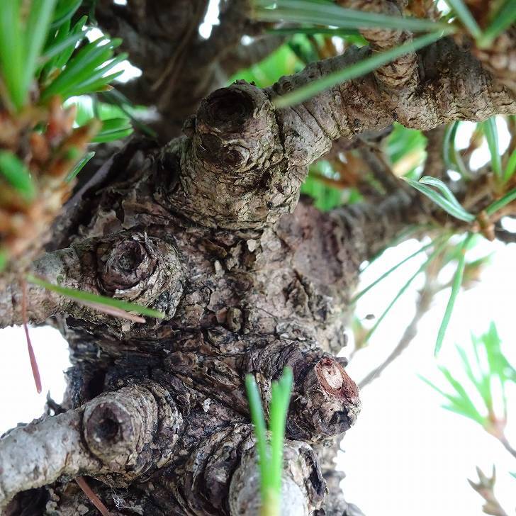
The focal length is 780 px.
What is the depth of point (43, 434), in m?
0.17
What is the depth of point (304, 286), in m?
0.22
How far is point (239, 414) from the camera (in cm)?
19.0
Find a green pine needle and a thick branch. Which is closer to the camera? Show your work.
Green pine needle: pixel (354, 71), depth ≈ 12.9 cm
Thick branch: pixel (284, 141), depth ≈ 17.7 cm
Compare the depths: 12.9 < 17.7
Closer: green pine needle
